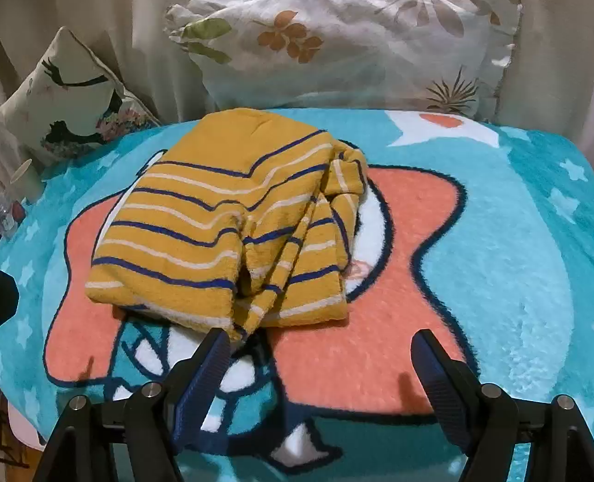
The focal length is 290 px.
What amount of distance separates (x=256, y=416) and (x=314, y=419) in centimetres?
4.1

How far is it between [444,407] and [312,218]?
0.169 m

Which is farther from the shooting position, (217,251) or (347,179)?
(347,179)

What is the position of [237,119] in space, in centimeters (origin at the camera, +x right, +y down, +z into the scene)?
(-7.6, -14.9, 32.4)

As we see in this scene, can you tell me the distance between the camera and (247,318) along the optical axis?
0.552 feet

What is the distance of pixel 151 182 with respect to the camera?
0.829 feet

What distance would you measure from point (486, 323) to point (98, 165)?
24.47 inches

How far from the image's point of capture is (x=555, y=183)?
248 millimetres

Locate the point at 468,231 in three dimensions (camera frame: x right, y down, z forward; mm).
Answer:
(157, -11, 228)

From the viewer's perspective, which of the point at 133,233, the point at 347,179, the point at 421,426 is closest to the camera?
the point at 421,426

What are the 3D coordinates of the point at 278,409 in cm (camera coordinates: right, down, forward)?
(-1.5, 11.6, 17.2)

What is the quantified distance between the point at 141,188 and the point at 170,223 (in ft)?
0.245

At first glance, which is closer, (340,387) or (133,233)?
(340,387)

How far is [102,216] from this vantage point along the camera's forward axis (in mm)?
333

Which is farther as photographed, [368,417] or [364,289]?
[364,289]

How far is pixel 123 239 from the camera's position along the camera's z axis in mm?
205

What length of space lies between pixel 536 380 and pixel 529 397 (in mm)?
15

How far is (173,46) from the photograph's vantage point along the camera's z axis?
1.173ft

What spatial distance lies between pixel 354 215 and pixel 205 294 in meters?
0.142

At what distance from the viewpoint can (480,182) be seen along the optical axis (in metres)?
0.259

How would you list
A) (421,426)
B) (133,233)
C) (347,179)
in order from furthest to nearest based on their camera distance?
1. (347,179)
2. (133,233)
3. (421,426)

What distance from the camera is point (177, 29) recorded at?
30.3 centimetres

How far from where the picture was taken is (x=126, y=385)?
7.58 inches
